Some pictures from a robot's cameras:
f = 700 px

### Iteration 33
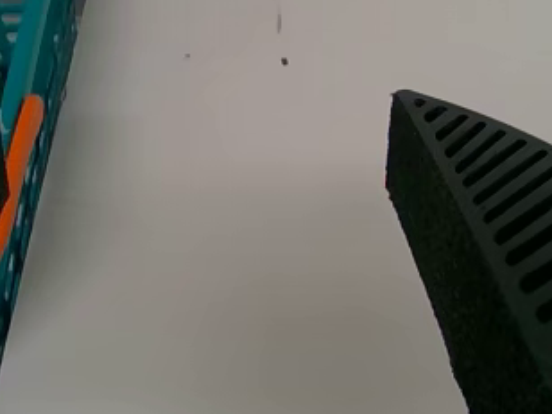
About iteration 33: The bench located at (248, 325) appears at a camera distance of 12.5 inches.

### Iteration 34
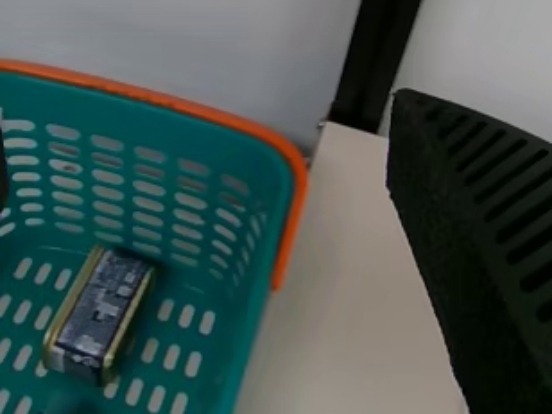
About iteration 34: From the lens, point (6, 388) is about 20.7 inches away.

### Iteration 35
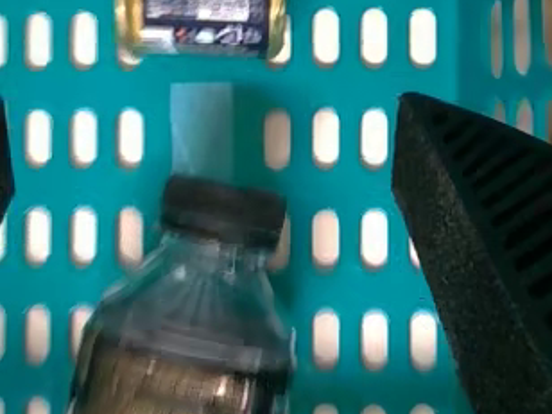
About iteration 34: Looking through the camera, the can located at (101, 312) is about 20.2 inches away.
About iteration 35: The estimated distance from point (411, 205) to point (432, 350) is 6.2 inches.

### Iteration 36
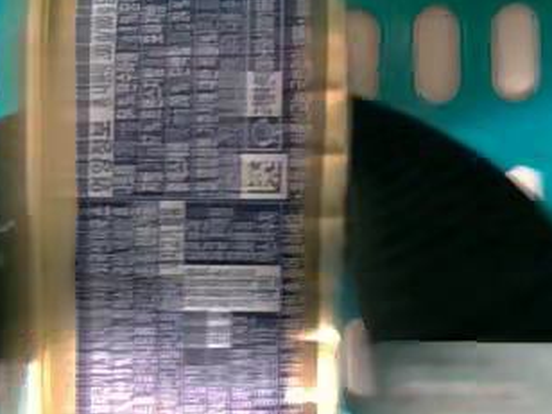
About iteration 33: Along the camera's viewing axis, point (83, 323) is 12.4 inches out.
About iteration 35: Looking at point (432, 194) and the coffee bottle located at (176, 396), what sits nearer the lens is point (432, 194).

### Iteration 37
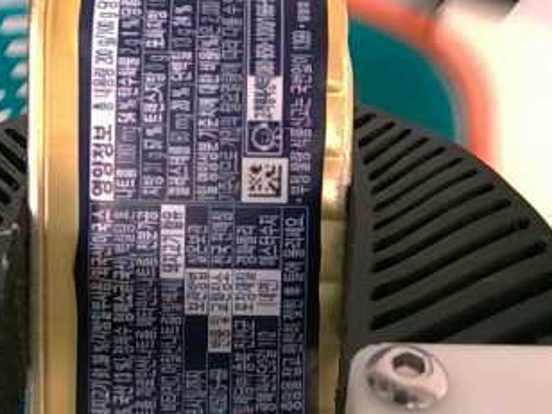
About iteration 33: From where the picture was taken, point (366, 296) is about 12.9 inches away.
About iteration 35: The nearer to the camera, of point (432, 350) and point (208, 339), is point (208, 339).
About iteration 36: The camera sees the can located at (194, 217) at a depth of 4.0 inches.
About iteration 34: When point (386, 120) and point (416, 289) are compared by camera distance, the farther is point (386, 120).
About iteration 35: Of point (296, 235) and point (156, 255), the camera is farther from point (296, 235).
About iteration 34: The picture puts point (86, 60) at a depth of 24.3 inches.
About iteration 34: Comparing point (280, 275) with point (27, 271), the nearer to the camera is point (280, 275).
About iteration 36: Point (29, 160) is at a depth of 3.9 inches.
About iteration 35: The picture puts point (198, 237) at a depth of 8.5 inches.
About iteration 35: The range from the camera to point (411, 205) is 4.9 inches.
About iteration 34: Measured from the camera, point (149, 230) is 21.8 inches away.
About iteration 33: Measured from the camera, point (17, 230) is 12.9 inches away.
